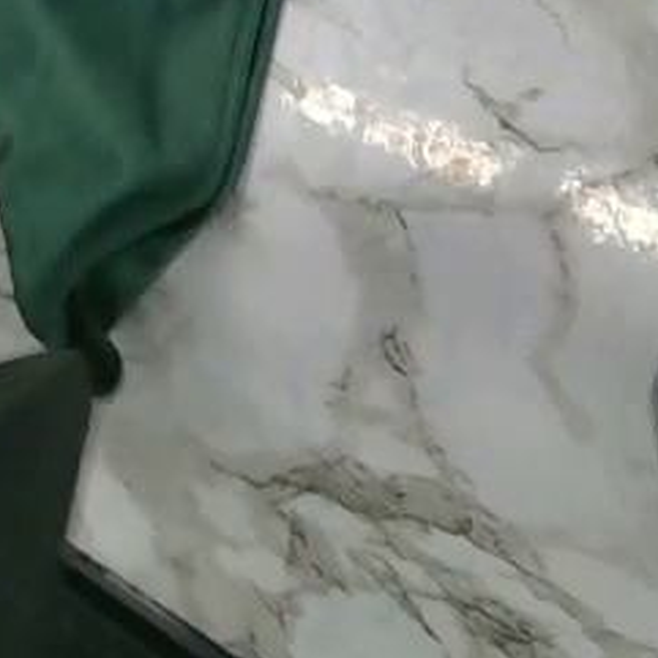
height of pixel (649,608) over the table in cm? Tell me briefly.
Relative to the table, the height of pixel (649,608) is 0.0 cm.
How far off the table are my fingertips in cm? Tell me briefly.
To bring its tips level with the table, the hand must descend 10.9 cm.
